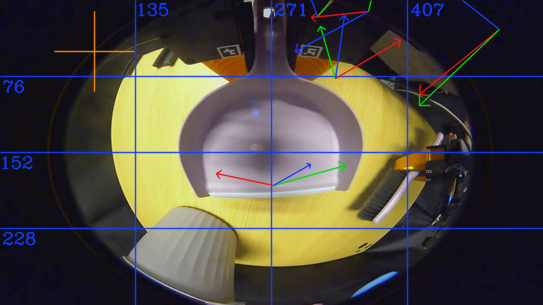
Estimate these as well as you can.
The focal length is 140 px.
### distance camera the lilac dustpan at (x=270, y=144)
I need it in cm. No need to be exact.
~16 centimeters

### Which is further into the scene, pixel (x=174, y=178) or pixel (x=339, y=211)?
pixel (x=339, y=211)

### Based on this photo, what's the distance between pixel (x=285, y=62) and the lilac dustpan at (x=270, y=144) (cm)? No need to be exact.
~11 centimeters

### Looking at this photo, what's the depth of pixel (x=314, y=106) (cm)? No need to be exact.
~15 centimeters

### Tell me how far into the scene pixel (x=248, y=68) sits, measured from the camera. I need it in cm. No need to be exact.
~9 centimeters

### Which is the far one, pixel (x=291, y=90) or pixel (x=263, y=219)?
pixel (x=263, y=219)

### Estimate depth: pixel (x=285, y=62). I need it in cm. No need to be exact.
~8 centimeters

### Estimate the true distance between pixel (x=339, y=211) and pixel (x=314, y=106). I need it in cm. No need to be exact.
~25 centimeters

